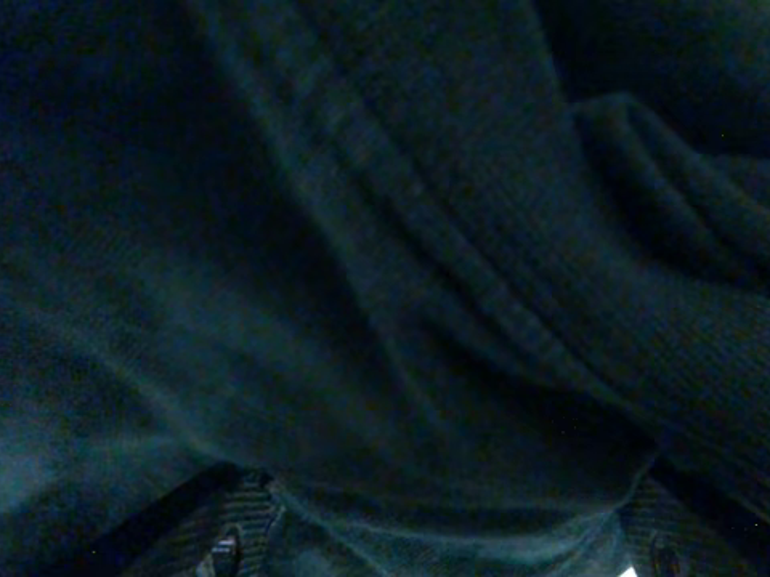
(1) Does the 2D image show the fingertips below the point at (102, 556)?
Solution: no
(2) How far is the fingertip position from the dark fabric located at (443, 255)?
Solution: approximately 4.2cm
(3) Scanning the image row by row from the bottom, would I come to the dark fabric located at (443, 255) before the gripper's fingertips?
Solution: no
